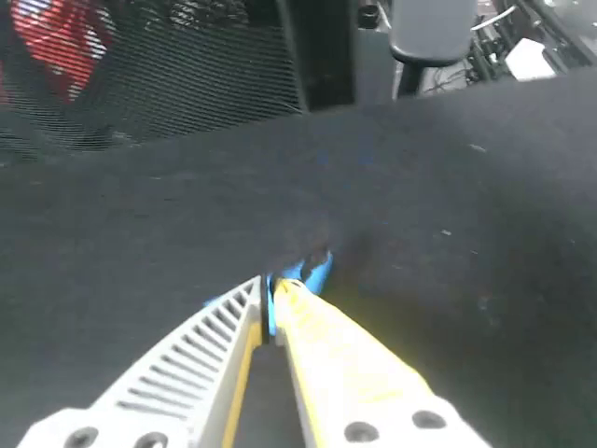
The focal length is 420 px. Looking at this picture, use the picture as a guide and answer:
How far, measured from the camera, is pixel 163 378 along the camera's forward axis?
8.6cm

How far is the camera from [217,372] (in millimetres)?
89

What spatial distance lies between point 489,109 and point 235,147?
13.1 cm

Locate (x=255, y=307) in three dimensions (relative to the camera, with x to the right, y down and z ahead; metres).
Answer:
(-0.009, 0.024, 0.113)

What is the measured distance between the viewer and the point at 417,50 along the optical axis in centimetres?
51.1

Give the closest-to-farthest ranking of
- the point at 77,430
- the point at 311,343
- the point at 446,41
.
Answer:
the point at 77,430 < the point at 311,343 < the point at 446,41

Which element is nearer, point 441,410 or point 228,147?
point 441,410

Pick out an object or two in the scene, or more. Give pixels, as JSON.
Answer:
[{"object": "blue triangle", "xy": [317, 271]}, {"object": "dark mesh panel", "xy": [141, 65]}]

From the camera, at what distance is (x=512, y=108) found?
212 millimetres

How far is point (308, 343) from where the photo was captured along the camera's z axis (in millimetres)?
99

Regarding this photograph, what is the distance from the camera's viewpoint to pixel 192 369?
8.8 centimetres

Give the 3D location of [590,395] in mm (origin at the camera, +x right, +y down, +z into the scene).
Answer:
(104, 61, 145)

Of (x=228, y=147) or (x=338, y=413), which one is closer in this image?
(x=338, y=413)

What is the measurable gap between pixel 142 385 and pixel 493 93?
21.3 cm

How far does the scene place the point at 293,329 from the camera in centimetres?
10.5

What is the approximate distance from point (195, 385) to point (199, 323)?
2.0cm

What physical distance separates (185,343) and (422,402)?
2.02 inches

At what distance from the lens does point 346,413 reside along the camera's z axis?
0.248 ft
